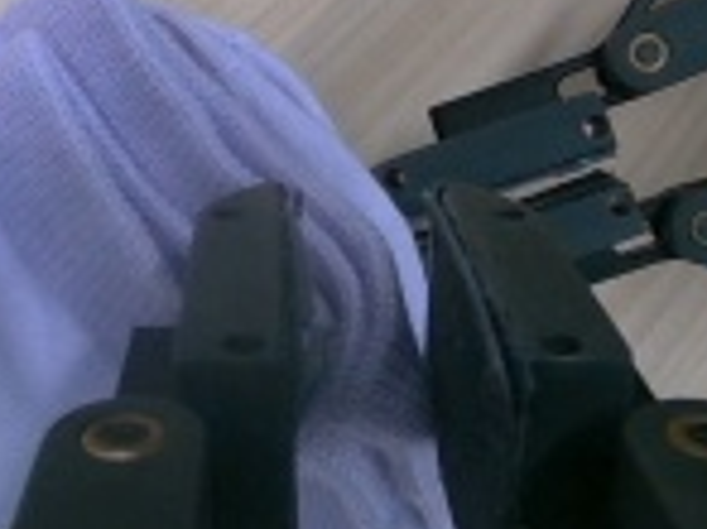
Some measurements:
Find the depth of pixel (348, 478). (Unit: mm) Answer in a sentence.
The range from the camera to pixel (348, 478) is 105mm.

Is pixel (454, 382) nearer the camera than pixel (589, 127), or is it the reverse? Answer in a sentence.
Between pixel (454, 382) and pixel (589, 127), the one more in the foreground is pixel (454, 382).

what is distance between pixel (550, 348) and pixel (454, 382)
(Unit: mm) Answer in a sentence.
The actual distance between pixel (550, 348) and pixel (454, 382) is close to 15mm.

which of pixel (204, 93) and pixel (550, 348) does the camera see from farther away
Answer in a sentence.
Between pixel (204, 93) and pixel (550, 348), the object deeper in the scene is pixel (204, 93).

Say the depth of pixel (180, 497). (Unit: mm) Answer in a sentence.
The estimated depth of pixel (180, 497) from the camera is 63mm.

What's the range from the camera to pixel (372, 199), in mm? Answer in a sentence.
The camera sees pixel (372, 199) at a depth of 111mm.

